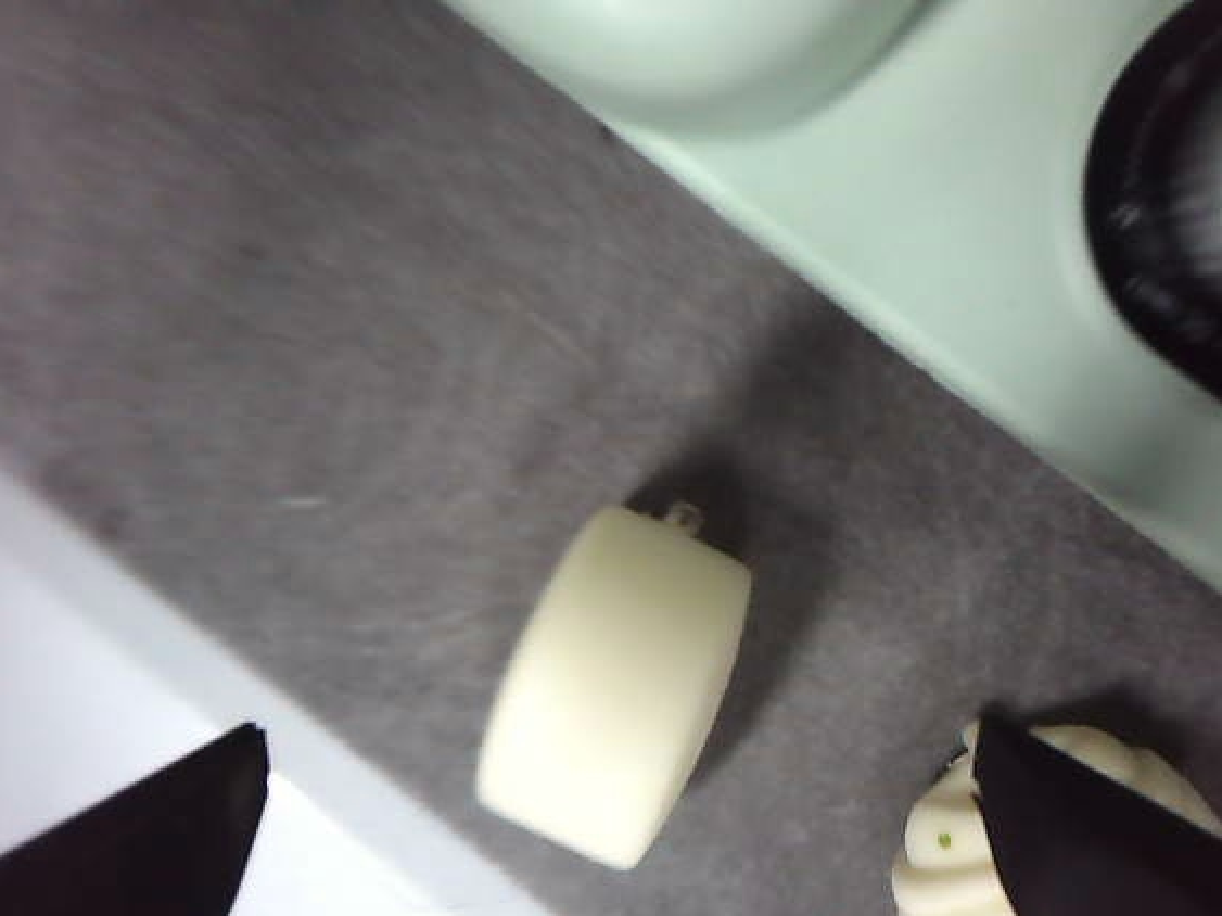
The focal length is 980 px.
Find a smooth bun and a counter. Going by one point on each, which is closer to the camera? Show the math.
Smooth bun: pixel (619, 682), depth ≈ 16.2 cm
Counter: pixel (302, 326), depth ≈ 20.4 cm
Depths: 16.2 < 20.4
Answer: smooth bun
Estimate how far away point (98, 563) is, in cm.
22.9
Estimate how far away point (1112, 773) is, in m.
0.169
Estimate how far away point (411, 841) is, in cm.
22.5
